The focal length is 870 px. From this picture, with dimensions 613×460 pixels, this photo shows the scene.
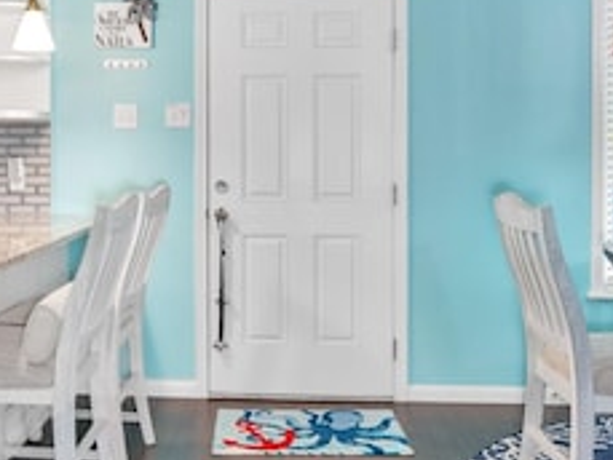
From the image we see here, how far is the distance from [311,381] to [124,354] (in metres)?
0.91

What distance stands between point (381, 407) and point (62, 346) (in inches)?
80.9

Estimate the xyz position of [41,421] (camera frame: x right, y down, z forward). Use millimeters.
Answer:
(-1101, 781, 3612)

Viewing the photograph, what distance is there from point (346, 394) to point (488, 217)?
1.06 meters

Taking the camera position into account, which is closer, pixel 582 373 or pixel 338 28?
pixel 582 373

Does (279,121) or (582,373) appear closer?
(582,373)

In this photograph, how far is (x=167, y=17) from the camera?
4.04 meters

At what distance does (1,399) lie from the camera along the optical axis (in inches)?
95.1

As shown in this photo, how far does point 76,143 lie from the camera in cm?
410

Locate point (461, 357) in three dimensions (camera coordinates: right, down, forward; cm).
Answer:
(71, 58, 421)

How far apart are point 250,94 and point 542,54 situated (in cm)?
136

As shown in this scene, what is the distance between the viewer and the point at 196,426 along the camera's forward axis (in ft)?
12.5

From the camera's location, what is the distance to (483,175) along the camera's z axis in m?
4.11

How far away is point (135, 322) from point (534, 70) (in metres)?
2.13

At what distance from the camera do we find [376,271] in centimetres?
416

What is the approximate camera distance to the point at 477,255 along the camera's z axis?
4149mm

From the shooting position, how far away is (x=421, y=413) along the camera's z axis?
13.3ft

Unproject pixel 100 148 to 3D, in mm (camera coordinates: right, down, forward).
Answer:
(-995, -397, 4102)

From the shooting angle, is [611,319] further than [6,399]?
Yes

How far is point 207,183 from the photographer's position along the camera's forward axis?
4.11m

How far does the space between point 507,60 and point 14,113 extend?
2278 millimetres
